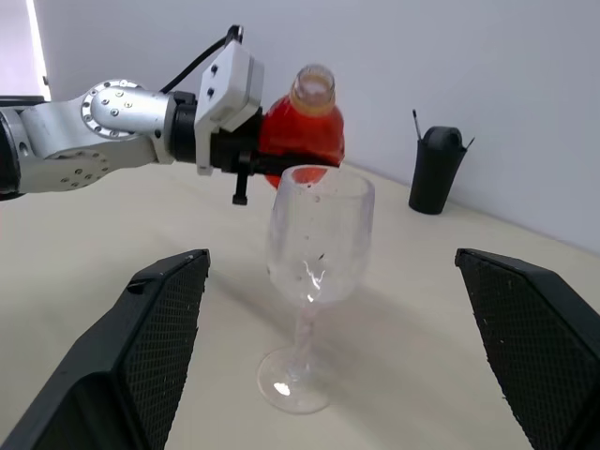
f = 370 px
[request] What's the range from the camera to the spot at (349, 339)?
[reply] 35.1 centimetres.
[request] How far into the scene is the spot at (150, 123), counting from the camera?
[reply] 28.0 centimetres.
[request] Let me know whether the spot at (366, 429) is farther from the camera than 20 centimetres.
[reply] Yep.
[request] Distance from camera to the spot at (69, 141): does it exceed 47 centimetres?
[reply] Nope.
